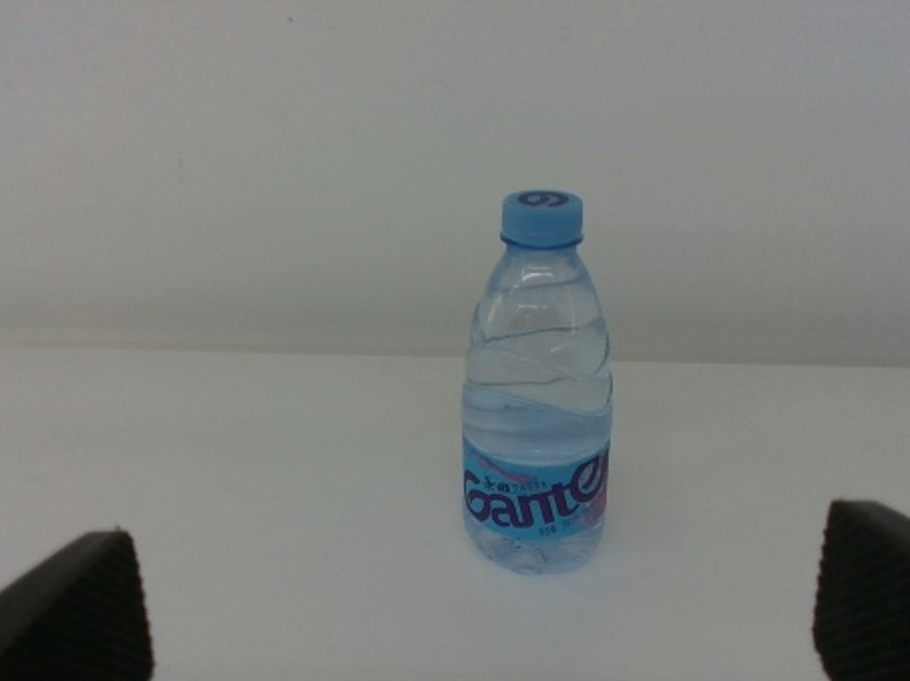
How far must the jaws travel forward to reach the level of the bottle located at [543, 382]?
The approach-axis offset between the TCP and the bottle located at [543, 382] is 22.5 cm.
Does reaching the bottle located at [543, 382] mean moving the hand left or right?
The bottle located at [543, 382] lies to the gripper's right.
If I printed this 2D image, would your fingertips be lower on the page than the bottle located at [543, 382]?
Yes.
